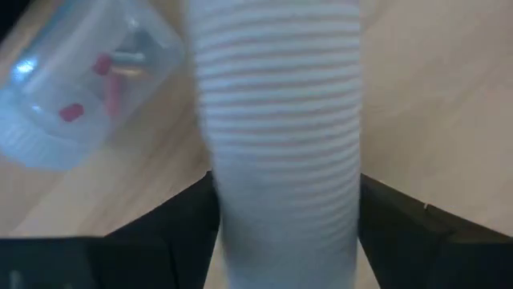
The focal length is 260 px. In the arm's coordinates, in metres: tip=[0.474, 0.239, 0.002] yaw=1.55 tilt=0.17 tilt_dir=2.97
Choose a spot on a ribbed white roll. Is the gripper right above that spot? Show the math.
Ribbed white roll: pixel (276, 136)
Where the gripper would land: (281, 189)
Error right in the picture ≈ -0.006 m
Error up in the picture ≈ 0.027 m
Picture right, in the arm's axes = (cos(yaw), sin(yaw)) = (cos(1.55), sin(1.55)) = (0.021, 1.000)
Picture up, in the arm's axes = (-sin(yaw), cos(yaw)) = (-1.000, 0.021)
Move = error right * picture right + error up * picture up = -0.006 * (0.021, 1.000) + 0.027 * (-1.000, 0.021) = (-0.027, -0.005) m
New position = tip + move = (0.474, 0.239) + (-0.027, -0.005) = (0.447, 0.234) m
Length of the move = sqrt((-0.027)^2 + (-0.005)^2) = 0.027 m
Lined up (within 0.02 m)? 0.027 >= 0.02, so no
